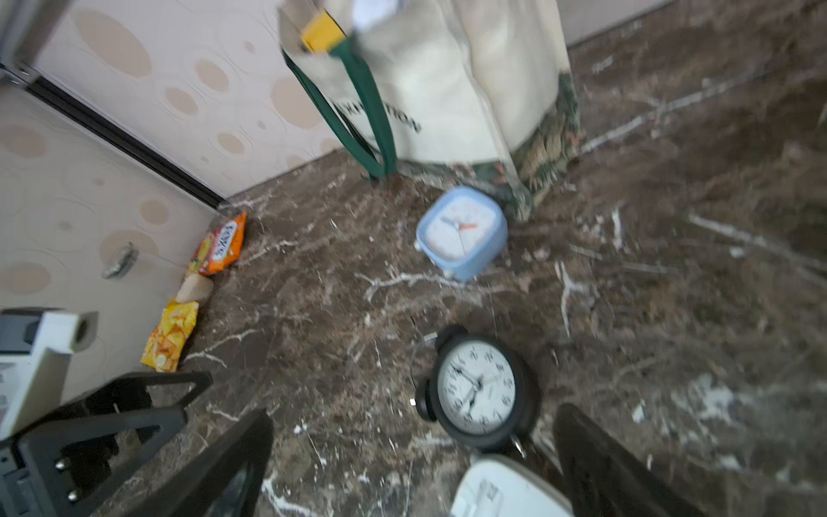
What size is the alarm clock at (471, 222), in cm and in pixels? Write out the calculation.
True span ≈ 9.2 cm
Opposite edges: (433, 263), (493, 200)
Span in the image = √((493 − 433)² + (263 − 200)²) = 87 px
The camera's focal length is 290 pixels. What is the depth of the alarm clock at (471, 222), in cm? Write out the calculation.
Depth = focal length × true span ÷ span in the image = 290 × 9.2 ÷ 87 = 30.7 cm
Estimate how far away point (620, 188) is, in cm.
29.7
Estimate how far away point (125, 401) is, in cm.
28.6
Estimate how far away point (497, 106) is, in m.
0.229
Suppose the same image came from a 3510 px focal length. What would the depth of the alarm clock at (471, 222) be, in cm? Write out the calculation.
Depth = focal length × true span ÷ span in the image = 3510 × 9.2 ÷ 87 = 371.2 cm
